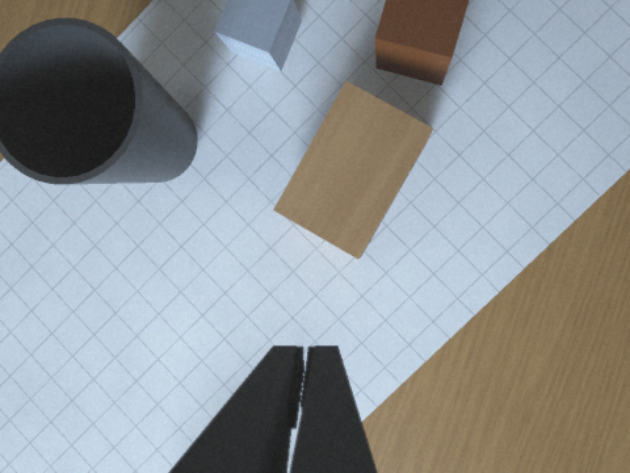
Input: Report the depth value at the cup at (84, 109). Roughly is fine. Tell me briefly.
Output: Close to 277 mm.
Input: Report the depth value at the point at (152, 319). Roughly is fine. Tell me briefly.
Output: Close to 311 mm.
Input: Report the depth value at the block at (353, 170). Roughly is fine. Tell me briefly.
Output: Close to 257 mm.
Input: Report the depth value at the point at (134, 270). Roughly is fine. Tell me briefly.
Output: Close to 313 mm.
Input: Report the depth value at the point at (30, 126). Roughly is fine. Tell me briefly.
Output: Close to 245 mm.
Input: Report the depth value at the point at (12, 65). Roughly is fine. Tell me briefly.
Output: Close to 229 mm.
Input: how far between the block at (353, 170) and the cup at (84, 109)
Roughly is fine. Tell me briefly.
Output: Roughly 144 mm.
